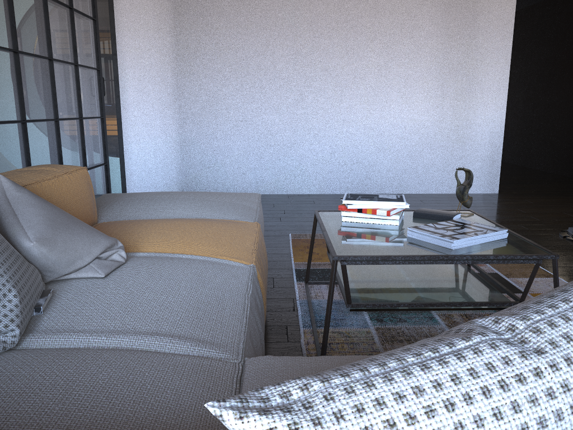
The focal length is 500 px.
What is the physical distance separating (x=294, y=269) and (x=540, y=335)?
2.38m

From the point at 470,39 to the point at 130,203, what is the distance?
3.95 meters

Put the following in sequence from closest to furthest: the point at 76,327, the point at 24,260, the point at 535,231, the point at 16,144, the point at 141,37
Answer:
1. the point at 76,327
2. the point at 24,260
3. the point at 16,144
4. the point at 535,231
5. the point at 141,37

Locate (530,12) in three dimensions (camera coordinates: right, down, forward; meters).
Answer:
(3.71, -3.13, 7.54)

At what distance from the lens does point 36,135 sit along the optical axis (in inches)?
116

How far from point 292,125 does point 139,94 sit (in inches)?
62.4

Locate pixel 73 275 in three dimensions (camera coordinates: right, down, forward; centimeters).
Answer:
(-59, 16, 138)

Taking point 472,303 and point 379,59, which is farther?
point 379,59

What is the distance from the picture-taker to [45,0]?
120 inches

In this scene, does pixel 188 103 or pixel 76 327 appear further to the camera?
pixel 188 103

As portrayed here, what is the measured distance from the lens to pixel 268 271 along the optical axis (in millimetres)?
2759

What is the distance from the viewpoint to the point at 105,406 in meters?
0.82

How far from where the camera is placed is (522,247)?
1.76 metres

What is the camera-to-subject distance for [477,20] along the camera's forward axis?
4931 millimetres

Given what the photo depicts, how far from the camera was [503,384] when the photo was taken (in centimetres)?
37

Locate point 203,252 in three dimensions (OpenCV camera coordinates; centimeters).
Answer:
(-29, 12, 175)

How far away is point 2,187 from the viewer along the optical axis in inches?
59.9

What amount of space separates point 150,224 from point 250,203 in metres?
0.86

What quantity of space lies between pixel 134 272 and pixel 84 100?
8.83 ft

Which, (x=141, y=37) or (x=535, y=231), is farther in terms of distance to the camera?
(x=141, y=37)

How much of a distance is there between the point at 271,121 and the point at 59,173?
128 inches

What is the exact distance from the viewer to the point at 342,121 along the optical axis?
16.8ft

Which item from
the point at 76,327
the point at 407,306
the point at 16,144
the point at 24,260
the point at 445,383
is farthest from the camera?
the point at 16,144
